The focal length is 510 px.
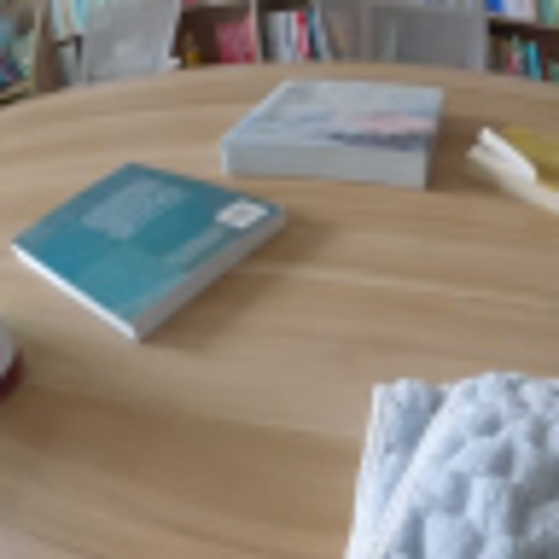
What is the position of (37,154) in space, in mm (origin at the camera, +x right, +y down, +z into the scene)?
(-395, -217, 743)

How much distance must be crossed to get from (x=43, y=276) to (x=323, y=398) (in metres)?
0.31

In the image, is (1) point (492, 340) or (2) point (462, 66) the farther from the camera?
(2) point (462, 66)

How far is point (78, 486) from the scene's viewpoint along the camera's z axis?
272mm

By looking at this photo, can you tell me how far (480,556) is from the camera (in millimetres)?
165

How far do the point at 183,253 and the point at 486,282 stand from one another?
238 mm

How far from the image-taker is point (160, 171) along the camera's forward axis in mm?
538

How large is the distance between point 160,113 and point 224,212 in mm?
404

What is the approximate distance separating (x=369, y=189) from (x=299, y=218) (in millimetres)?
80

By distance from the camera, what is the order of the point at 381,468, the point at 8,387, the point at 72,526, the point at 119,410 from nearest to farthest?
the point at 381,468 → the point at 72,526 → the point at 119,410 → the point at 8,387

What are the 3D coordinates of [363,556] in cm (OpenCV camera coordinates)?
(3.2, 11.3, 18.6)

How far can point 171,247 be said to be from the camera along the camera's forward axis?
0.42 m

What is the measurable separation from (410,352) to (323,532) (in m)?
0.14

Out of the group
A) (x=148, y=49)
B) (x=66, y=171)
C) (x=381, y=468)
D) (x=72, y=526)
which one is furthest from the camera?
(x=148, y=49)

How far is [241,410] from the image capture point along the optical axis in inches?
11.86

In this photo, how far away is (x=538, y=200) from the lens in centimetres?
44.4

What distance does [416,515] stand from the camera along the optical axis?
187 millimetres

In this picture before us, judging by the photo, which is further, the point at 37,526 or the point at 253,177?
the point at 253,177

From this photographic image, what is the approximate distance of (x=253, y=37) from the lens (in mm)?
1809

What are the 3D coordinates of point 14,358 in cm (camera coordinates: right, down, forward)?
(-20.1, 4.8, 34.1)

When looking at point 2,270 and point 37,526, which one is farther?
point 2,270

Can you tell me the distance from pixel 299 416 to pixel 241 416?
0.04 m

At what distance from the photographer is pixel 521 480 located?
18.9 centimetres
